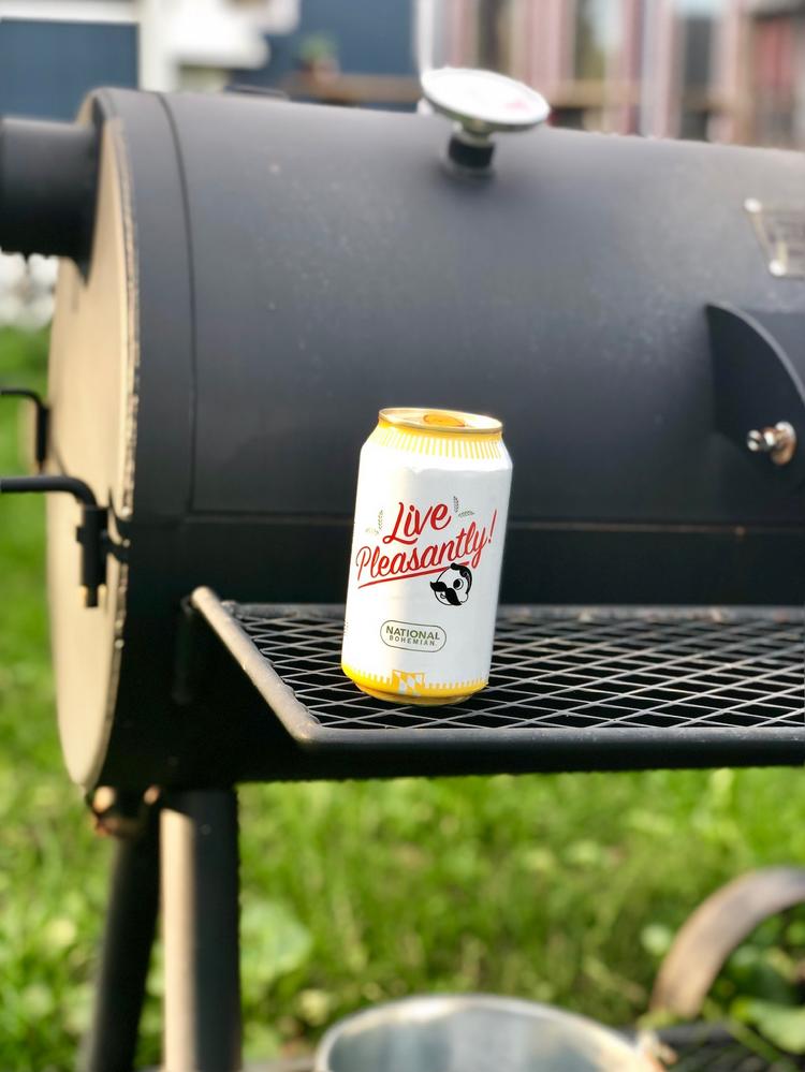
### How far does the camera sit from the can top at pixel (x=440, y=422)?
~92.8 centimeters

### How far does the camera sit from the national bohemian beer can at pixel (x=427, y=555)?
~89.6 centimeters

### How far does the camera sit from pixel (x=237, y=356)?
~107.4 centimeters

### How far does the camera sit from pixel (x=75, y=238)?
~119.7 centimeters

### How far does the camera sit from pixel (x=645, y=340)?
~114.5 centimeters

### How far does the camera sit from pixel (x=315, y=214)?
~111.8 centimeters

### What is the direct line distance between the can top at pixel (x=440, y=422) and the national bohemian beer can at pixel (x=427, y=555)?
~6.6 centimeters

